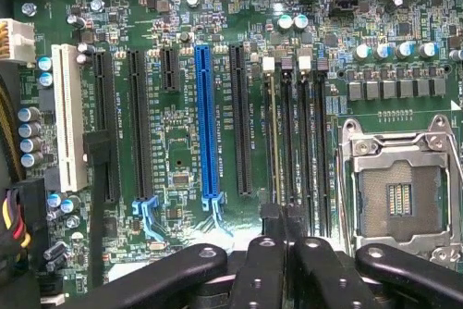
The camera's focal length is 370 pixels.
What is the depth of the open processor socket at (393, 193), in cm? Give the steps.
True size ≈ 6.7 cm
Endpoints: (353, 196), (459, 190)
Size in pixels = √((459 - 353)² + (196 - 190)²) = 106 px
Depth = focal length · true size / size in pixels = 370 · 6.7 / 106 = 23.4 cm
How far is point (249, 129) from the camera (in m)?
0.22
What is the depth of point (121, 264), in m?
0.23
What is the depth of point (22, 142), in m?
0.22
